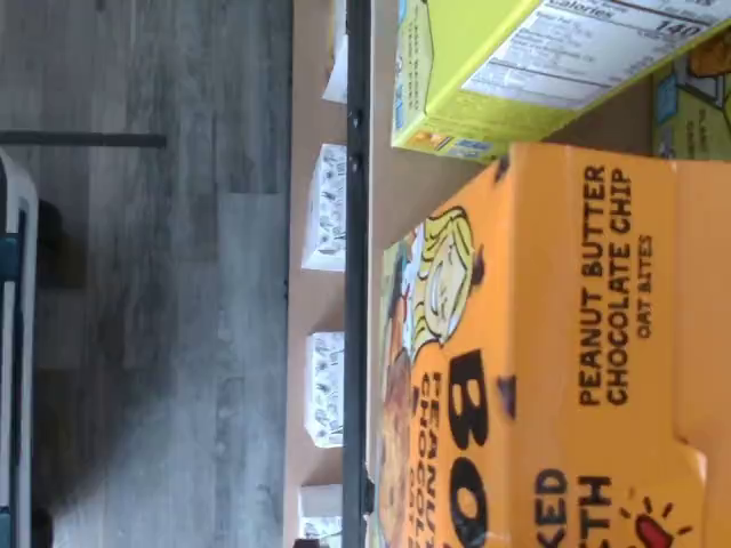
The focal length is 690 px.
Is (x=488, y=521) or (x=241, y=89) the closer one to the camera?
(x=488, y=521)

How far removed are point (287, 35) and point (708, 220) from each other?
98.4 centimetres

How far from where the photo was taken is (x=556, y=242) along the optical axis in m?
0.133

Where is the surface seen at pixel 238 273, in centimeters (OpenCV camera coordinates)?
(-19.6, -1.9, 98.5)

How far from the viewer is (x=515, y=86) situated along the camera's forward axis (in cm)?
20.8

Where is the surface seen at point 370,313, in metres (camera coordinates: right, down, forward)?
(-0.002, 0.011, 0.280)

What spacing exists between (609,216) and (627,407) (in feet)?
0.122

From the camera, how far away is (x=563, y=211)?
0.440 ft

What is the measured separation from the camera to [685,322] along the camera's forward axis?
0.447 ft

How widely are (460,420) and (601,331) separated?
37mm

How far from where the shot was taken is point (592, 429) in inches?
5.19

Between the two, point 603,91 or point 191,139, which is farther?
point 191,139

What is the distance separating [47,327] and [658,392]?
0.941 metres

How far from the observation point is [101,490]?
92.4 cm

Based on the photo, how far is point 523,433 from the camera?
0.426ft

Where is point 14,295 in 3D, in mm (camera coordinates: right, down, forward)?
(-331, 8, 636)

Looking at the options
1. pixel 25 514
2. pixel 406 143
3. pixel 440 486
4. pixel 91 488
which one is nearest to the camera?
pixel 440 486

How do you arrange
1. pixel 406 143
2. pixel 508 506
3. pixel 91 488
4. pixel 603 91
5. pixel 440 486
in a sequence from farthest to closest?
pixel 91 488 → pixel 406 143 → pixel 603 91 → pixel 440 486 → pixel 508 506

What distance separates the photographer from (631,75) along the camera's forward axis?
19.3 centimetres

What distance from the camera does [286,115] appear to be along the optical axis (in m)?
1.021

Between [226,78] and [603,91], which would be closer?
[603,91]

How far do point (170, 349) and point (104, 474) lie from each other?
18.3cm

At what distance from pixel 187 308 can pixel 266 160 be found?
0.798ft
